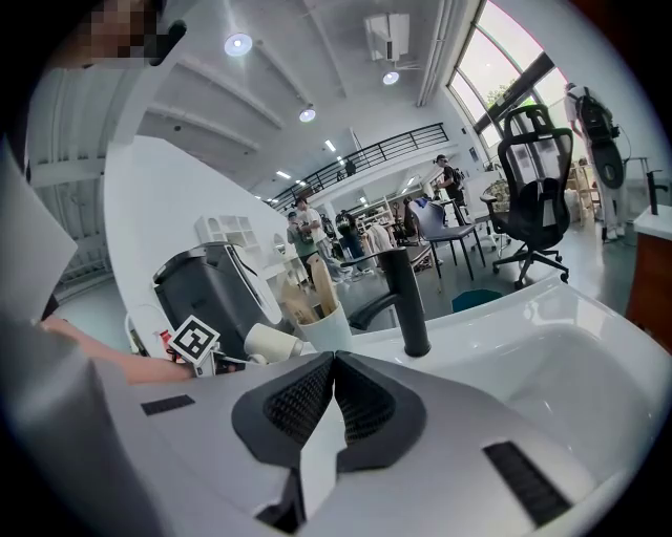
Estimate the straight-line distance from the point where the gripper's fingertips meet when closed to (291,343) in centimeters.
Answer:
21.5

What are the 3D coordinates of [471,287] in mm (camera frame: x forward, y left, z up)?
(1067, -1113, -145)

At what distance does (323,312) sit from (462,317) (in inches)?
10.08

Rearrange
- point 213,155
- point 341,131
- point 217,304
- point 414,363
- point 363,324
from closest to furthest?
1. point 363,324
2. point 414,363
3. point 217,304
4. point 213,155
5. point 341,131

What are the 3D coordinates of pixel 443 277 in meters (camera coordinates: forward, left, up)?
(1.449, -1.099, -0.073)

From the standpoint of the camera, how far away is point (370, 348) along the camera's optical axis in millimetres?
283

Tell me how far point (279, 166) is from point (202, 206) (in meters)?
4.315

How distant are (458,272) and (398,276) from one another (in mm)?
1669

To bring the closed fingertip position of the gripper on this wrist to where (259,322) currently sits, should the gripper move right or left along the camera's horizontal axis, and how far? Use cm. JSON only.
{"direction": "left", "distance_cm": 55.9}

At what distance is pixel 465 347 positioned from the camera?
187mm

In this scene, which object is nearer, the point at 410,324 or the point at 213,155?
the point at 410,324

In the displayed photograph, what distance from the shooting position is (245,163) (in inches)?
179.90

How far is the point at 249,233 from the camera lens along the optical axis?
2.645 metres

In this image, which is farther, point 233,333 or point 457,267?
point 457,267

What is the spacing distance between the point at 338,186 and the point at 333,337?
5.642 m

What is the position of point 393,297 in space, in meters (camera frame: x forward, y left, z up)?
(0.203, -0.075, -0.036)

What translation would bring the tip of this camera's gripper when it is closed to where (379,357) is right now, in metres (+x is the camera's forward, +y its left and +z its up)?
(0.148, -0.082, -0.101)

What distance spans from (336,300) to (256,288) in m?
1.128

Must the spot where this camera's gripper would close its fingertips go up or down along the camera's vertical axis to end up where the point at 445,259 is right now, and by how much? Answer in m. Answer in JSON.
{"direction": "up", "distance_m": 0.196}

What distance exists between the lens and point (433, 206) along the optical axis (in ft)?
4.801

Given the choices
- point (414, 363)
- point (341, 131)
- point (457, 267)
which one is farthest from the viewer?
point (341, 131)

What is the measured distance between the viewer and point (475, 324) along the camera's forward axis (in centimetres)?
21.3

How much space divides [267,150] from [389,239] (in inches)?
232.94

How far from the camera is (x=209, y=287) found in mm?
807

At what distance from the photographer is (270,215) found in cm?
357.0

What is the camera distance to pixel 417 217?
134.7 cm
